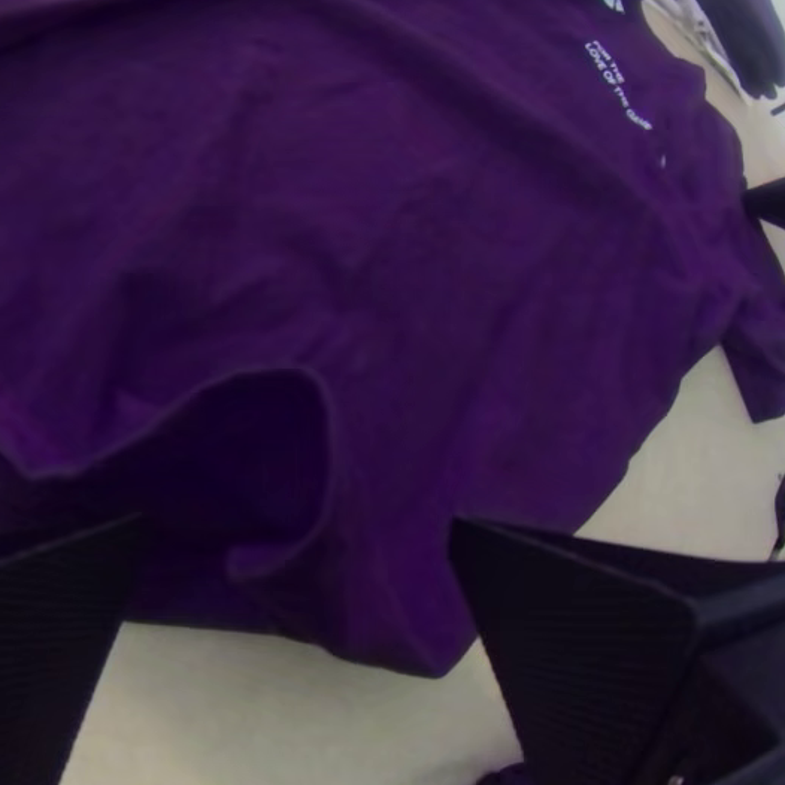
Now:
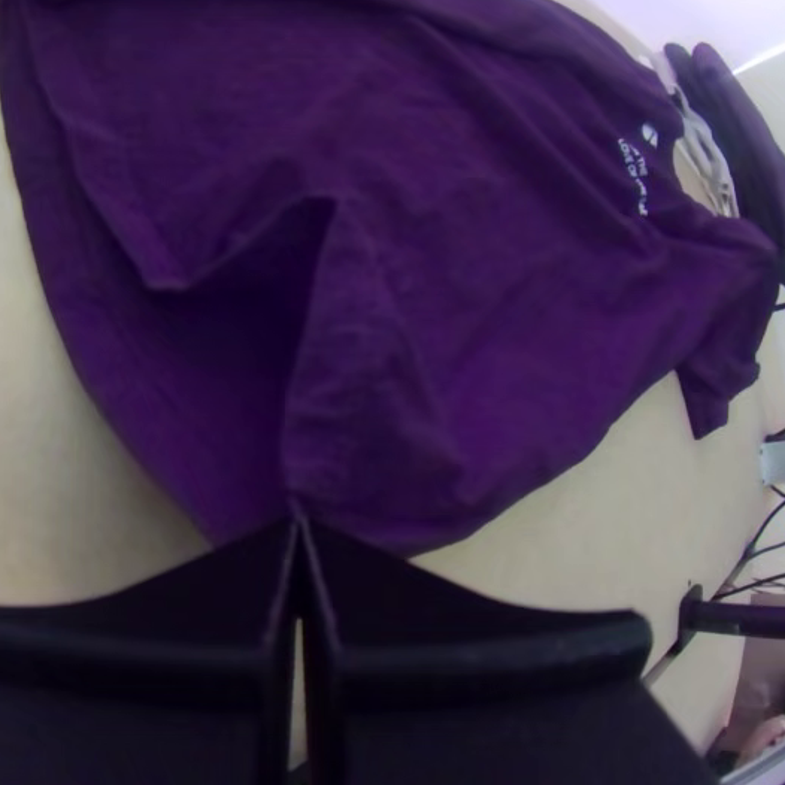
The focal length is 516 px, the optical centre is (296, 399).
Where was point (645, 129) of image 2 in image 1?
out of view
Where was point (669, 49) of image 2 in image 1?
out of view
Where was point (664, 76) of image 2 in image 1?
out of view
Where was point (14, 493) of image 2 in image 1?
[128, 730]
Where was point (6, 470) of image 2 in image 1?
[112, 716]
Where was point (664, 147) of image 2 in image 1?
[632, 8]
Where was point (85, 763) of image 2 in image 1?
on the gripper
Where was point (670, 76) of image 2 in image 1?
out of view
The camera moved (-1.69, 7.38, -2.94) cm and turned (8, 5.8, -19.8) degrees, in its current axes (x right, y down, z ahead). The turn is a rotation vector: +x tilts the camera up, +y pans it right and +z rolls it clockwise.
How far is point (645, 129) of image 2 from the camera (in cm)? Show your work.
Same point in image 1: out of view, so can't triangulate
Depth ≈ 38.7 cm
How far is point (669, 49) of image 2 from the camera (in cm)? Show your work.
Same point in image 1: out of view, so can't triangulate
Depth ≈ 44.8 cm
